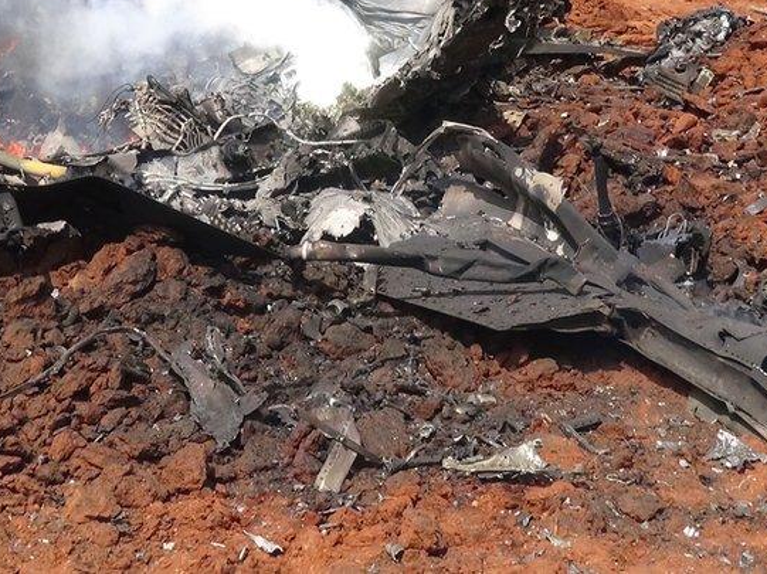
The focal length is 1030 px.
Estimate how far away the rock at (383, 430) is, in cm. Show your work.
Opposite edges: (359, 433), (409, 433)
Physical size ≈ 24.2 cm
Size in the image = 409 - 359 = 50 px
Distance = focal length * physical size / size in the image = 1030 * 24.2 / 50 = 498.5 cm
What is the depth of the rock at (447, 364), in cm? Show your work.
Opposite edges: (424, 341), (471, 386)
Physical size ≈ 34.5 cm
Size in the image = sqrt((471 - 424)^2 + (386 - 341)^2) = 65 px
Distance = focal length * physical size / size in the image = 1030 * 34.5 / 65 = 546.7 cm
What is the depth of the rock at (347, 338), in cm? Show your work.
Opposite edges: (322, 349), (373, 335)
Physical size ≈ 28.7 cm
Size in the image = sqrt((373 - 322)^2 + (349 - 335)^2) = 53 px
Distance = focal length * physical size / size in the image = 1030 * 28.7 / 53 = 557.8 cm
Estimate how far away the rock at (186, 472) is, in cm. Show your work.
Opposite edges: (188, 443), (188, 493)
Physical size ≈ 22.2 cm
Size in the image = 493 - 443 = 50 px
Distance = focal length * physical size / size in the image = 1030 * 22.2 / 50 = 457.3 cm
